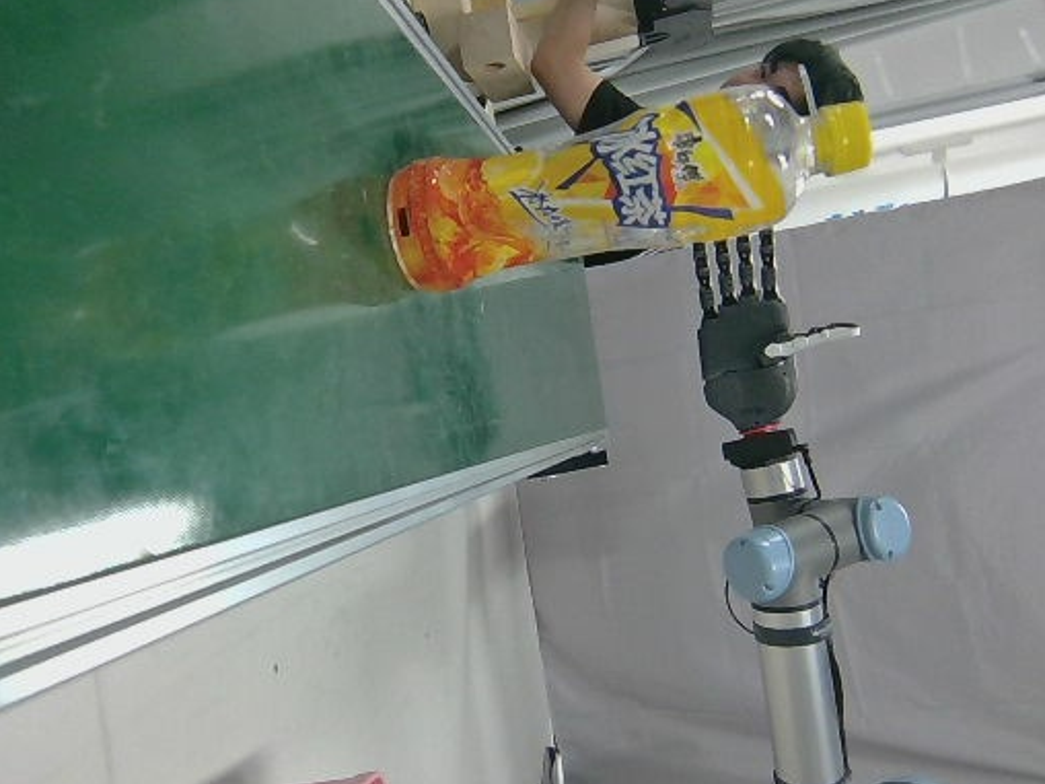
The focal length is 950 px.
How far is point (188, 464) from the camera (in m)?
0.249
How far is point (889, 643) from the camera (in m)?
1.459
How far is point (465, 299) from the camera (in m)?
0.591
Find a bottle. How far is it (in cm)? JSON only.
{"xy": [714, 165], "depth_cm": 45.9}
